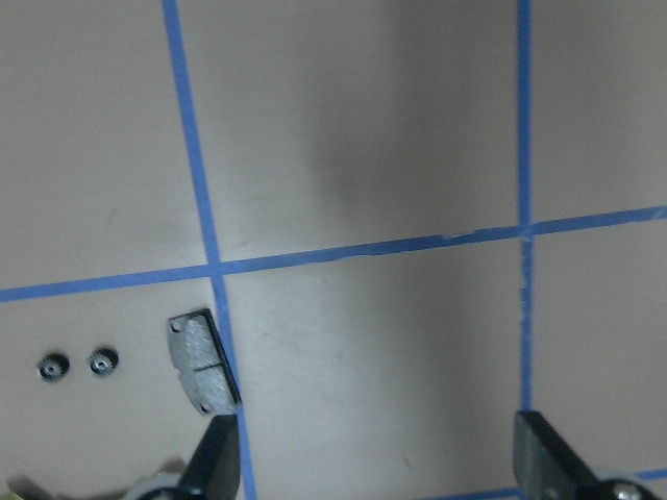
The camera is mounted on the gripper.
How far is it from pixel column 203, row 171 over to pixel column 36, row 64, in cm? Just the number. 13.3
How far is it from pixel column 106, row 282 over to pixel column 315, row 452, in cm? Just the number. 22.0
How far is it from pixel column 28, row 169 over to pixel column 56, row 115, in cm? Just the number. 4.5
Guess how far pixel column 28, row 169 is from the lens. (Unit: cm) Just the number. 35.0
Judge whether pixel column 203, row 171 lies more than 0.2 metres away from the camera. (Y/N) Y
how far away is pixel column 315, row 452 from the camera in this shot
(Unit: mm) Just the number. 412
